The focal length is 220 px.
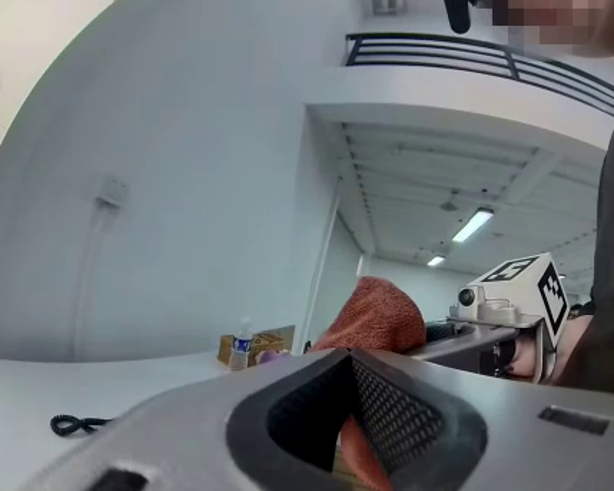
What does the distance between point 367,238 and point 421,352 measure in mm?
4431

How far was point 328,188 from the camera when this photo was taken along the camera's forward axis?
7.167ft

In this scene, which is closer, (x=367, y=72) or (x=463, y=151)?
(x=367, y=72)

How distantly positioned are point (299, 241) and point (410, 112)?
1277mm

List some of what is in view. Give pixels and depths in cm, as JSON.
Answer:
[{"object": "cloth", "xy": [375, 317], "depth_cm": 13.1}]

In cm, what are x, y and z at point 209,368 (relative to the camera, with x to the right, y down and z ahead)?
(-37.3, 45.1, 73.2)

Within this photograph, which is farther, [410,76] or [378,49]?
[378,49]

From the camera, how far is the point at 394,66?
1.22 meters

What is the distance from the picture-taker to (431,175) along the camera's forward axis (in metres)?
2.03

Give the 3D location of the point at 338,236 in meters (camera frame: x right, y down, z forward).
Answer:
(0.482, -0.134, 3.308)

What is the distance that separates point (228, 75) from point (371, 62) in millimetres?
1467

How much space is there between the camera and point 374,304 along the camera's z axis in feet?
0.45

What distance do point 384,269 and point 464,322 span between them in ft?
15.60

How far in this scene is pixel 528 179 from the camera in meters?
1.30

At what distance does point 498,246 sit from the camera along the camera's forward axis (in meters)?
2.88

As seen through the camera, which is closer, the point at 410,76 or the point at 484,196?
the point at 410,76

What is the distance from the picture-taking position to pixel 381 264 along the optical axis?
183.91 inches

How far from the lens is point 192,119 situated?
762mm
